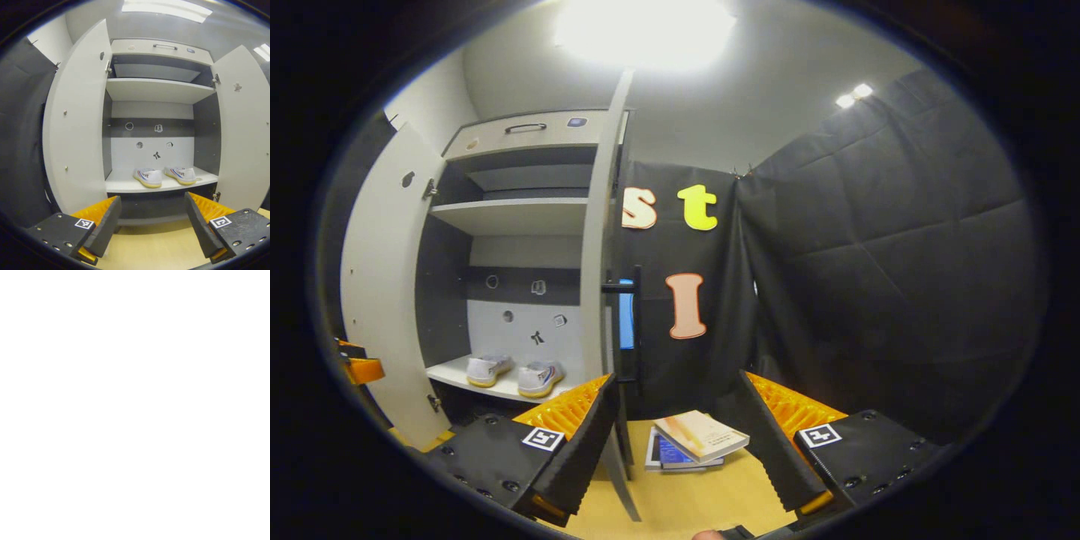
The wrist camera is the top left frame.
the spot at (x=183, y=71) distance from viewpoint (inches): 21.9
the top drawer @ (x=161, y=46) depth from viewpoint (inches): 17.1
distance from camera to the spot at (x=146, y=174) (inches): 17.3
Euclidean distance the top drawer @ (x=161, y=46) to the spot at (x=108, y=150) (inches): 26.7
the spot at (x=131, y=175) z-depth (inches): 23.2
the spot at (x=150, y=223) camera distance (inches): 17.0
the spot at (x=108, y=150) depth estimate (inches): 25.0
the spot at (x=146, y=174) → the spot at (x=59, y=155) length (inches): 13.5
